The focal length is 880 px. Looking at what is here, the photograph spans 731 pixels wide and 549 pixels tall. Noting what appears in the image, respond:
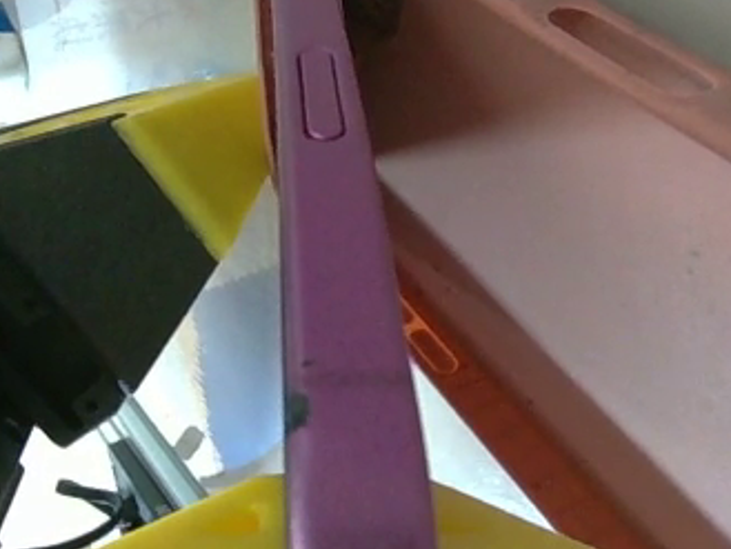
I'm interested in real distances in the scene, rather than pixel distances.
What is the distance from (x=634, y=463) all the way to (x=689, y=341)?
2.5cm

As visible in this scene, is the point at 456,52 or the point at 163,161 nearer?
the point at 456,52

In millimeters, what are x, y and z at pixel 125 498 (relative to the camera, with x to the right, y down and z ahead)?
(-130, 121, 480)

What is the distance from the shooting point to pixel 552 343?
13.8 cm

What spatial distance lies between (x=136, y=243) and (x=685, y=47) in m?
0.111

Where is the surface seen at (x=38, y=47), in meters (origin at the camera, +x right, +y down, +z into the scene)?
(-0.155, -0.108, 0.404)

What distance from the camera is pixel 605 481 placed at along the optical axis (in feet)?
0.442

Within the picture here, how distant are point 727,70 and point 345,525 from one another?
0.070 m

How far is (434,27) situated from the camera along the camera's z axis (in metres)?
0.138

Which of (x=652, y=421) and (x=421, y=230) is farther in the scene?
(x=421, y=230)

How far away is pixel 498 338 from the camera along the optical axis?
15.0 centimetres

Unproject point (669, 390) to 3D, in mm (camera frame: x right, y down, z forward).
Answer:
(40, 15, 118)

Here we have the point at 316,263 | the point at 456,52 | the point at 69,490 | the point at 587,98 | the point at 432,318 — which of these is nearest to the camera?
the point at 316,263

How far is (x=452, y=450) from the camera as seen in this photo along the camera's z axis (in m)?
0.179

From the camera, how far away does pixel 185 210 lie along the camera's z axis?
0.565ft

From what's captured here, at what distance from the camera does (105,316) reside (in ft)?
0.575

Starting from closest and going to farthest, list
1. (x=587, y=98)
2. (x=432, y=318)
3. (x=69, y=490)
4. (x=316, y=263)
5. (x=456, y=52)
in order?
(x=316, y=263)
(x=587, y=98)
(x=456, y=52)
(x=432, y=318)
(x=69, y=490)

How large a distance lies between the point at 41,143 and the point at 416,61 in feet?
0.243

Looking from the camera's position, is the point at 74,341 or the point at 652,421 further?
the point at 74,341

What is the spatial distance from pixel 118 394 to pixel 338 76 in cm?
11.0

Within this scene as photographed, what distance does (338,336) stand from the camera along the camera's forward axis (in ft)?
0.223

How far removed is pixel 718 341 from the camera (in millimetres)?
108

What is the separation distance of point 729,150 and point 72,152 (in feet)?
0.402
